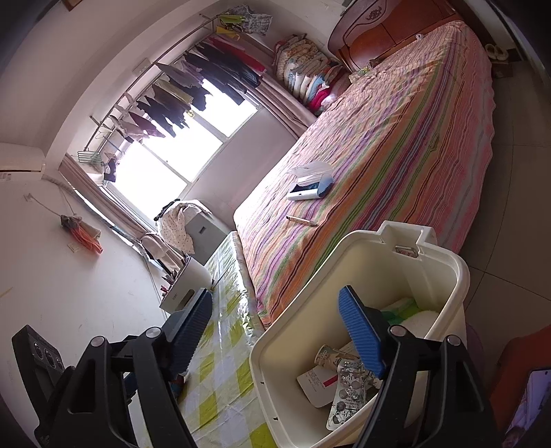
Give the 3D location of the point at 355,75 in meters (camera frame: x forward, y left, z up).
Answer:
(1.528, -0.778, 1.543)

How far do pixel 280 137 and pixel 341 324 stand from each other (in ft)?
9.61

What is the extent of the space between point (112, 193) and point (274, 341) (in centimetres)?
263.5

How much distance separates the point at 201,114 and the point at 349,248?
3.05m

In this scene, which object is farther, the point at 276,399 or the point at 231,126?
the point at 231,126

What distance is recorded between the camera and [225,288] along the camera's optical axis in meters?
0.57

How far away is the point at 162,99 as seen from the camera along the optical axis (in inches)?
70.72

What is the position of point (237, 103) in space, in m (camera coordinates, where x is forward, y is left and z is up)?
(2.306, 0.489, 1.677)

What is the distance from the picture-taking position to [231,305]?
17.37 inches

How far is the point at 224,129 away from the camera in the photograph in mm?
2667

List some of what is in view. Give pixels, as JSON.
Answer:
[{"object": "bin", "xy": [458, 276]}, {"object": "blister pack", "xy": [348, 393]}]

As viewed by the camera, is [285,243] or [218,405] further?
[285,243]

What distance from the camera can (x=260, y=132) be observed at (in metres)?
2.71

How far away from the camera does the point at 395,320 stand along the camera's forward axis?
0.23 m

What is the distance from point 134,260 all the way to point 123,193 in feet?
5.04

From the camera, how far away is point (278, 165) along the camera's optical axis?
1.38 metres

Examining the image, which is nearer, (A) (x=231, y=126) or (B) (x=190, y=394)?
(B) (x=190, y=394)

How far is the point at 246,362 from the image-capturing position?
253 millimetres
